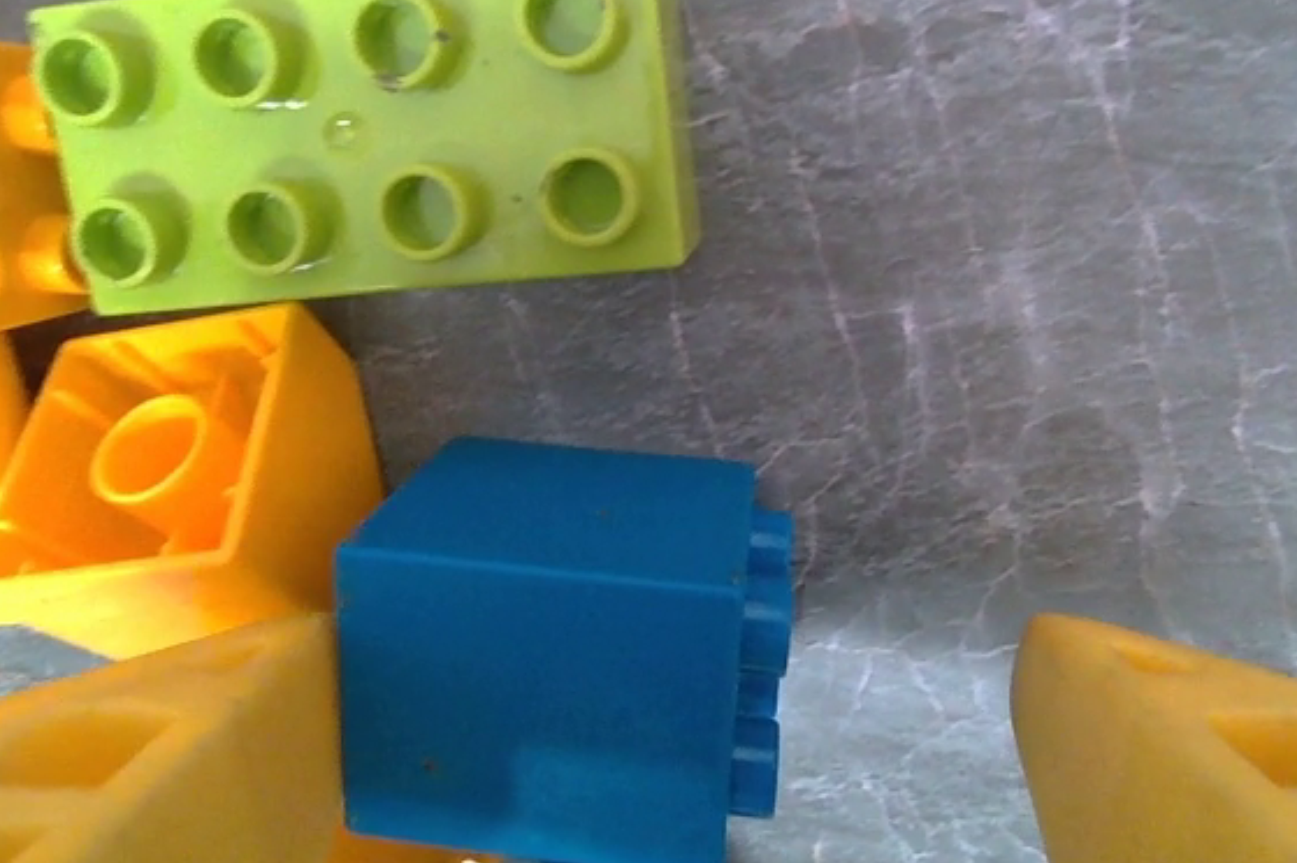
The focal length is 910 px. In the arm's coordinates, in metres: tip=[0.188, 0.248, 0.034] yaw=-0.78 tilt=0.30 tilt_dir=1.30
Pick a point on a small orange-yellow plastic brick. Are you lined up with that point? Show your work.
Small orange-yellow plastic brick: pixel (3, 267)
Where the gripper would land: (688, 658)
Offset right in the picture: about -0.072 m
Offset up in the picture: about 0.040 m
Picture right, in the arm's axes = (cos(yaw), sin(yaw)) = (cos(-0.78), sin(-0.78)) = (0.711, -0.703)
Picture up, in the arm's axes = (-sin(yaw), cos(yaw)) = (0.703, 0.711)
Move = offset right * picture right + offset up * picture up = -0.072 * (0.711, -0.703) + 0.040 * (0.703, 0.711) = (-0.023, 0.079) m
Goal = tip + move = (0.188, 0.248) + (-0.023, 0.079) = (0.165, 0.327) m
Distance to move = sqrt((-0.023)^2 + 0.079^2) = 0.082 m
Lined up (within 0.02 m)? 0.082 >= 0.02, so no
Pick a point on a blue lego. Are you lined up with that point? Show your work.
Blue lego: pixel (569, 615)
Where the gripper would land: (688, 658)
Offset right in the picture: about -0.010 m
Offset up in the picture: about 0.009 m
Picture right, in the arm's axes = (cos(yaw), sin(yaw)) = (cos(-0.78), sin(-0.78)) = (0.711, -0.703)
Picture up, in the arm's axes = (-sin(yaw), cos(yaw)) = (0.703, 0.711)
Move = offset right * picture right + offset up * picture up = -0.010 * (0.711, -0.703) + 0.009 * (0.703, 0.711) = (-0.001, 0.013) m
Goal = tip + move = (0.188, 0.248) + (-0.001, 0.013) = (0.187, 0.261) m
Distance to move = sqrt((-0.001)^2 + 0.013^2) = 0.013 m
Lined up (within 0.02 m)? 0.013 < 0.02, so yes
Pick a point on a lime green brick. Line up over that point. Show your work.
Lime green brick: pixel (455, 117)
Where the gripper would land: (688, 658)
Offset right in the picture: about -0.022 m
Offset up in the picture: about 0.055 m
Picture right, in the arm's axes = (cos(yaw), sin(yaw)) = (cos(-0.78), sin(-0.78)) = (0.711, -0.703)
Picture up, in the arm's axes = (-sin(yaw), cos(yaw)) = (0.703, 0.711)
Move = offset right * picture right + offset up * picture up = -0.022 * (0.711, -0.703) + 0.055 * (0.703, 0.711) = (0.023, 0.055) m
Goal = tip + move = (0.188, 0.248) + (0.023, 0.055) = (0.211, 0.303) m
Distance to move = sqrt(0.023^2 + 0.055^2) = 0.060 m
Already lined up (within 0.02 m)? 0.060 >= 0.02, so no
